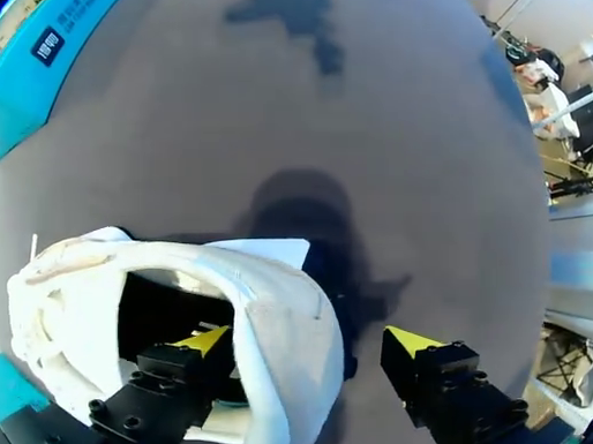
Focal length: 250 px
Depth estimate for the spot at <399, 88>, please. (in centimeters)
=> 17.6 cm
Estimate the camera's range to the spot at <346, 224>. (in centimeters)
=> 16.3 cm
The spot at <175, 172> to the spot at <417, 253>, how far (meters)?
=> 0.189 m
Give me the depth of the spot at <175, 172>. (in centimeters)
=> 16.8 cm
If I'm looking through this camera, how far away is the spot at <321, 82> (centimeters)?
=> 17.6 cm
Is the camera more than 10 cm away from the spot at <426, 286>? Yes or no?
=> yes
